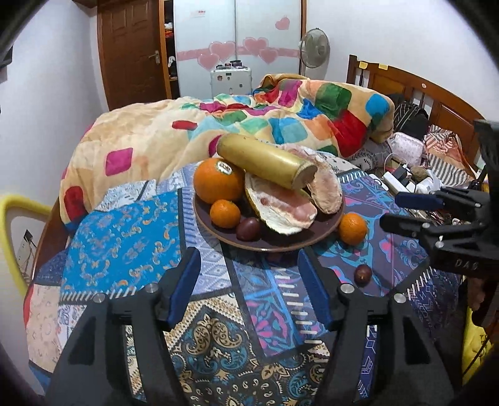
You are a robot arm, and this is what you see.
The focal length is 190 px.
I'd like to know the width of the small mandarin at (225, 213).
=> 3.3 cm
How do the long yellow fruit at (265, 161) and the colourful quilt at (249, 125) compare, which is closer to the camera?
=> the long yellow fruit
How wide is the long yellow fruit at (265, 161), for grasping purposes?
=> 3.7 cm
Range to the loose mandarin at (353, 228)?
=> 18.3 cm
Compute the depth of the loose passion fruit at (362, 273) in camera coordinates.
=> 15.4 cm
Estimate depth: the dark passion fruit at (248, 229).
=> 18.5 cm
